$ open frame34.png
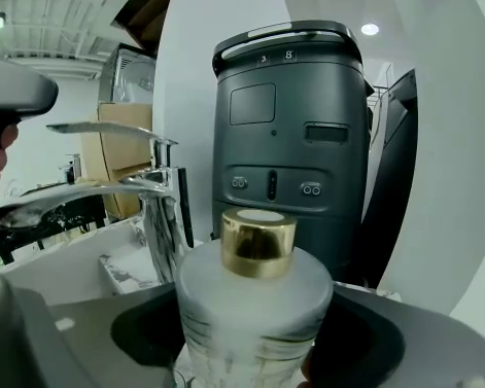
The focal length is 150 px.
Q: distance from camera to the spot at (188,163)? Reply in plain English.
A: Depth: 69.2 cm.
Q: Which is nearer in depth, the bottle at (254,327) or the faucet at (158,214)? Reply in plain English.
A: Going with the bottle.
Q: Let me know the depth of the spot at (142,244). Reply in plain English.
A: I'd say 26.4 cm.
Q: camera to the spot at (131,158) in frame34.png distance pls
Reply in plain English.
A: I'd say 55.6 cm.
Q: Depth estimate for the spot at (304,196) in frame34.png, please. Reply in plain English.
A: The depth is 42.9 cm.
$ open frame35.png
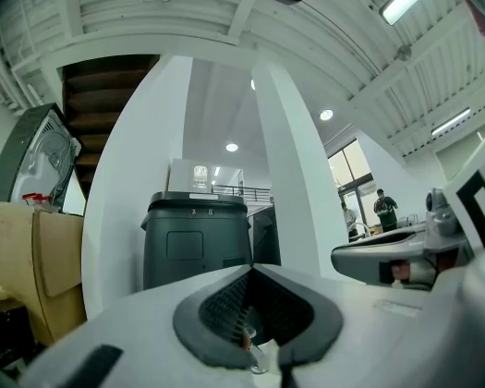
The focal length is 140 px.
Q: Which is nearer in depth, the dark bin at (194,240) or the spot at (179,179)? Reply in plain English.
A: The dark bin at (194,240) is the nearer one.
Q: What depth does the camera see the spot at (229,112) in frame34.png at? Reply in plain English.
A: Looks like 50.6 cm.
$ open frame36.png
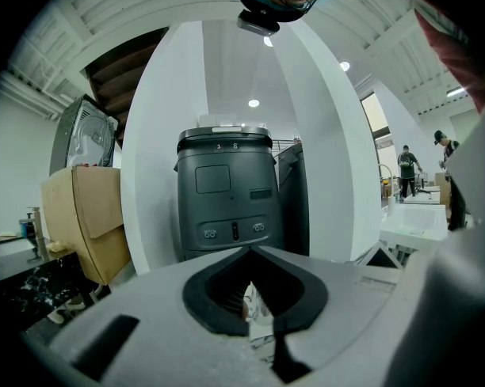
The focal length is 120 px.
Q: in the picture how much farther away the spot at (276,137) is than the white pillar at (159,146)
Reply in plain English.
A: Around 609.1 cm, I think.
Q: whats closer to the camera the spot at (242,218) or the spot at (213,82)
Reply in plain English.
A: The spot at (242,218), I think.
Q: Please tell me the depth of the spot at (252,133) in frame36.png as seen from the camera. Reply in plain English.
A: It's 52.6 cm away.
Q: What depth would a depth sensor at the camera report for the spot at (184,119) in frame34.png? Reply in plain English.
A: About 63.7 cm from the camera.
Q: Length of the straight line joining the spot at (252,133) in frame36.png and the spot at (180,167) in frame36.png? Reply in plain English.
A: It comes to 39.0 cm.
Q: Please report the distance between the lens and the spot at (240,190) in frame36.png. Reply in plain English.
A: 55.0 cm from the camera.
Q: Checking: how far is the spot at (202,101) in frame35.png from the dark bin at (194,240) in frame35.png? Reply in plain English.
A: Around 509.7 cm, point to point.
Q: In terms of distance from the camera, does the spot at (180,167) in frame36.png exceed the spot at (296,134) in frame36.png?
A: No
